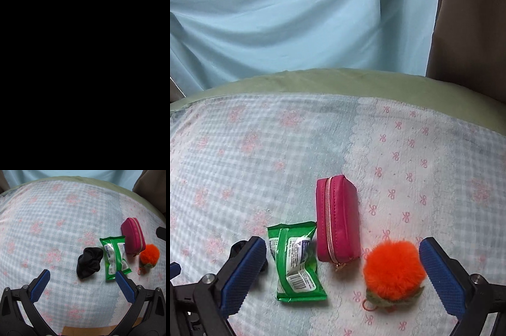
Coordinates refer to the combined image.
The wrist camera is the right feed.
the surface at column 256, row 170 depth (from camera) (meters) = 0.311
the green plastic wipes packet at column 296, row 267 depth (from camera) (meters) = 0.200
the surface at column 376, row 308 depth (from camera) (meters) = 0.190
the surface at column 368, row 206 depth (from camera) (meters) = 0.255
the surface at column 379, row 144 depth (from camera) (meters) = 0.298
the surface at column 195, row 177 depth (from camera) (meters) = 0.333
